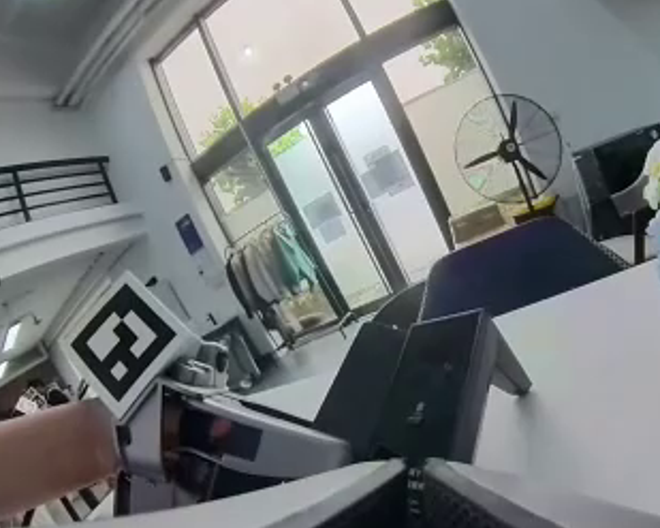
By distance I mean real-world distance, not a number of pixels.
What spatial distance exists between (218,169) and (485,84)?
122.89 inches

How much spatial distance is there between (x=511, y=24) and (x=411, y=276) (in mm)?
2661

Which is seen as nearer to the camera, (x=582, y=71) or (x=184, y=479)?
(x=184, y=479)

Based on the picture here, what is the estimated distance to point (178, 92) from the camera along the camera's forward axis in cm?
407.1

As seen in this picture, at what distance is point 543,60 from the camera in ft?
7.218

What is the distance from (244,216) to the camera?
405.4 centimetres

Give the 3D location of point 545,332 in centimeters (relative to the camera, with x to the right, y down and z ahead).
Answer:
(23.4, 7.2, 29.7)

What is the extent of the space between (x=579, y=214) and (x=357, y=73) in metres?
2.550

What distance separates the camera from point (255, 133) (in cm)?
372.3

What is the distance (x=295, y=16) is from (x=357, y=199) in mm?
2200

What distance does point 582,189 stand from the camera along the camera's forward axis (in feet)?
6.435

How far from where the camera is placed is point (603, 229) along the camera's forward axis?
3.929 ft

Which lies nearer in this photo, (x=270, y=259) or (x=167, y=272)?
(x=270, y=259)

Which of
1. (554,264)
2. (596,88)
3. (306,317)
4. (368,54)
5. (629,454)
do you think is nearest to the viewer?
(629,454)

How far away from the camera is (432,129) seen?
301.9cm

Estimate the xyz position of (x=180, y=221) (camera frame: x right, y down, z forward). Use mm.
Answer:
(-1838, -536, 4041)

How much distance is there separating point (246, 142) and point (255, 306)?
185.3cm

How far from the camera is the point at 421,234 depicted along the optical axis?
3302 mm

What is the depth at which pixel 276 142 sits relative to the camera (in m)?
3.724

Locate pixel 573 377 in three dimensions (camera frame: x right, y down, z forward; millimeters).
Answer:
(201, 93, 209)

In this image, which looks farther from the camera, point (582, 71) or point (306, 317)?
point (306, 317)

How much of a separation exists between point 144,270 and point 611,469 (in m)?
5.142

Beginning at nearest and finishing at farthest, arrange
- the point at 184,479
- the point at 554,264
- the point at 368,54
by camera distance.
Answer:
the point at 184,479 → the point at 554,264 → the point at 368,54
